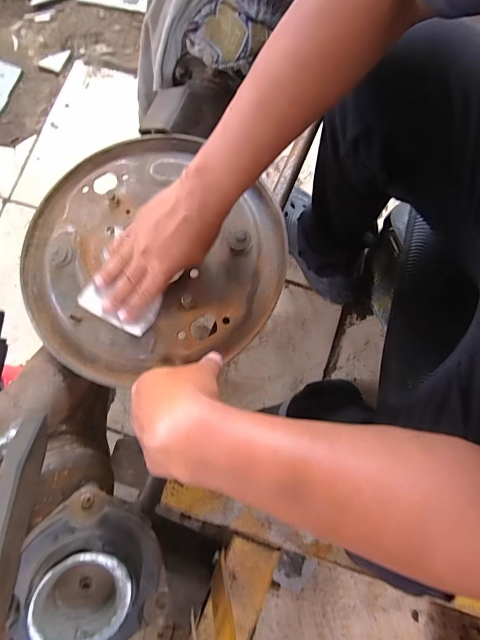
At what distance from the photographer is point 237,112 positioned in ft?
0.967

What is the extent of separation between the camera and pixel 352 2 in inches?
9.78

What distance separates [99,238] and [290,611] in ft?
2.243

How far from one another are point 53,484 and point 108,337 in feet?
0.515

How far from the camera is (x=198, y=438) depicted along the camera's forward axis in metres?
0.219

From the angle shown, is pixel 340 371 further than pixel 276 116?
Yes

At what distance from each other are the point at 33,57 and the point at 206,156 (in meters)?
0.918

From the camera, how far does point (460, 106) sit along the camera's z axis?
1.186 feet

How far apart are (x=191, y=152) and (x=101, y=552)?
436mm

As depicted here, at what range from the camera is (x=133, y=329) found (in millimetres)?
389

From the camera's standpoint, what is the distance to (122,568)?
1.012ft

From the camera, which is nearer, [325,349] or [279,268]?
[279,268]

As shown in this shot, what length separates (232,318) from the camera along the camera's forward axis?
39.6 centimetres

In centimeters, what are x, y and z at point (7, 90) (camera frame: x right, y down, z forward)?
(-55.8, -55.1, 87.2)

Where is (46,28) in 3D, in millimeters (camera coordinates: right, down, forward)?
(-489, -735, 917)

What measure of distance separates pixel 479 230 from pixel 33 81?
1.028 m

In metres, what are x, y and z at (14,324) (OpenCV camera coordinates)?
(-0.474, 0.009, 0.762)

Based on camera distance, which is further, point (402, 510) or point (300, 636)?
point (300, 636)

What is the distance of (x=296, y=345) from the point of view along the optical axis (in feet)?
2.447

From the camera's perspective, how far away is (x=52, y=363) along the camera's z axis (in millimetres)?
404

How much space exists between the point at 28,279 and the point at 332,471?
1.290ft

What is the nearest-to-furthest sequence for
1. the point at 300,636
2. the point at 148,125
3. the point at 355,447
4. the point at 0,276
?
the point at 355,447 → the point at 148,125 → the point at 300,636 → the point at 0,276

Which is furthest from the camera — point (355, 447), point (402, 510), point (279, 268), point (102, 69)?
point (102, 69)
